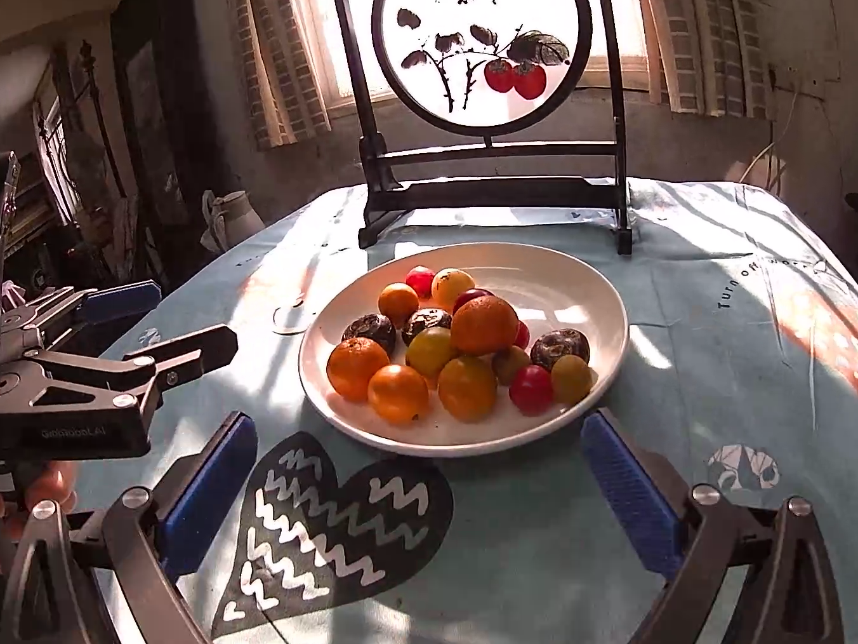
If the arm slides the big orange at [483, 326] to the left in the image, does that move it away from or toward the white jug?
Toward
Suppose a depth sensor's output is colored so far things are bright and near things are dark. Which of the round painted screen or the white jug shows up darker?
The round painted screen
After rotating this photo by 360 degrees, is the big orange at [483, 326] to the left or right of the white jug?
Right
